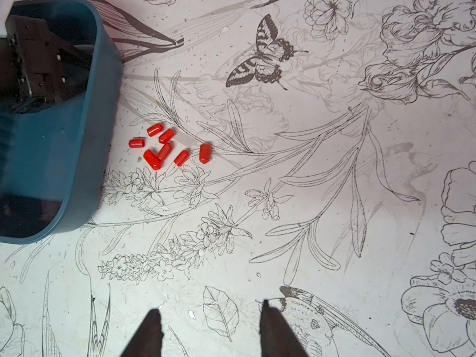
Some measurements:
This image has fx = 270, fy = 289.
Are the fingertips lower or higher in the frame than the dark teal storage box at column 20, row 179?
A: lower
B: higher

A: lower

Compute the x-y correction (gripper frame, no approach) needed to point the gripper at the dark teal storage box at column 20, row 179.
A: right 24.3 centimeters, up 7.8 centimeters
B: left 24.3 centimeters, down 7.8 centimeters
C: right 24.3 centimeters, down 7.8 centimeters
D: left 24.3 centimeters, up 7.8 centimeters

B: left 24.3 centimeters, down 7.8 centimeters

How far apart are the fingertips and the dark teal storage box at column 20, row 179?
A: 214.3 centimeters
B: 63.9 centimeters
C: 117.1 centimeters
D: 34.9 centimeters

D: 34.9 centimeters

